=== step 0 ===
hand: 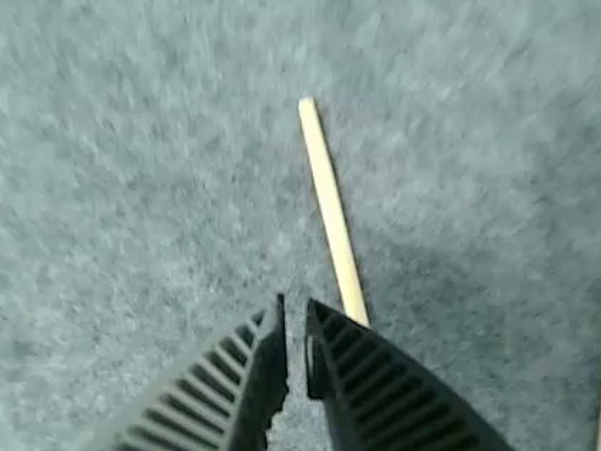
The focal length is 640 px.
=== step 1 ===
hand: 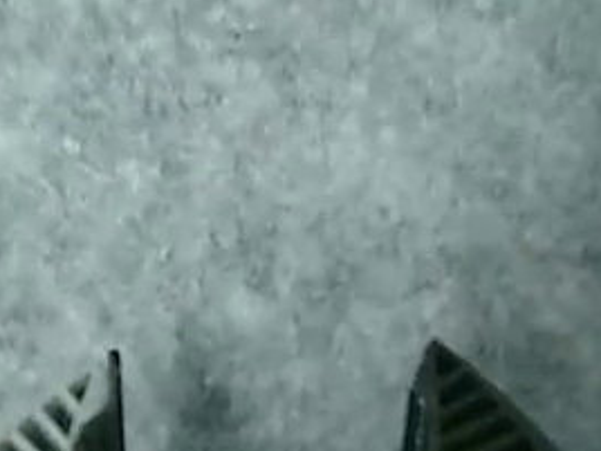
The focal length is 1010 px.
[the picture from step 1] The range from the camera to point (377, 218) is 0.144m.
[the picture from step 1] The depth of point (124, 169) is 0.138m.
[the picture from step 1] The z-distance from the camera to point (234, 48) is 0.141m.
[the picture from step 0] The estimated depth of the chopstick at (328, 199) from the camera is 0.187m.
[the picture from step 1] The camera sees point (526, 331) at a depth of 0.147m.
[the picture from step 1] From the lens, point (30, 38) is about 0.137m away.
